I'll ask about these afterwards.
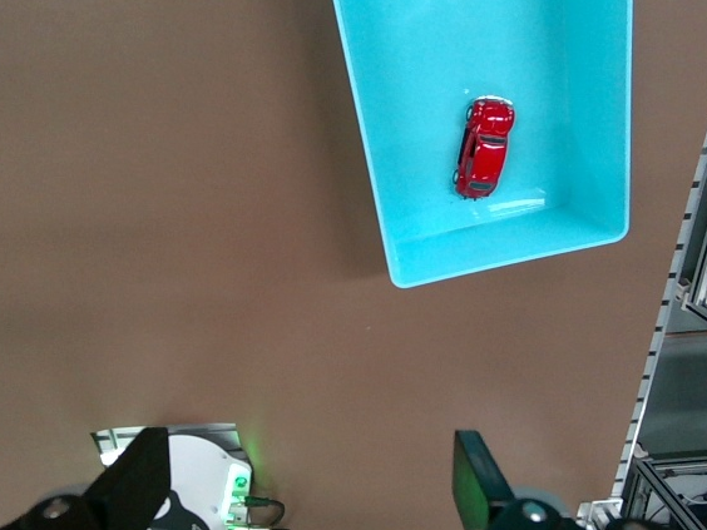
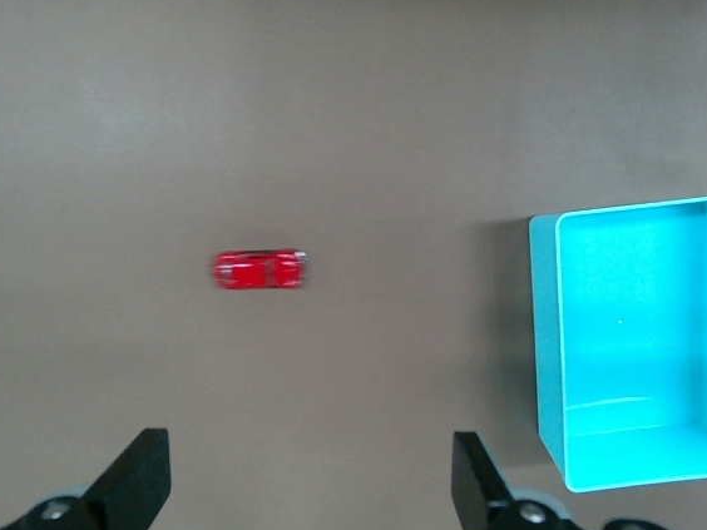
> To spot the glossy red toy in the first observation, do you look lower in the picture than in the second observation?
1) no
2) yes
1) no
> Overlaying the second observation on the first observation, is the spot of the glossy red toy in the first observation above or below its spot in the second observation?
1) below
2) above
2) above
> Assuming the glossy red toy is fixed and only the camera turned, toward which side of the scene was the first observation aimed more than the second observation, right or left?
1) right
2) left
2) left
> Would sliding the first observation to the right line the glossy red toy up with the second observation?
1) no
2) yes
1) no
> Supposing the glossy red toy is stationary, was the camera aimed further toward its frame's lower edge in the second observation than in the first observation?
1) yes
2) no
2) no
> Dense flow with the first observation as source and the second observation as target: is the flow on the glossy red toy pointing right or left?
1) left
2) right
1) left
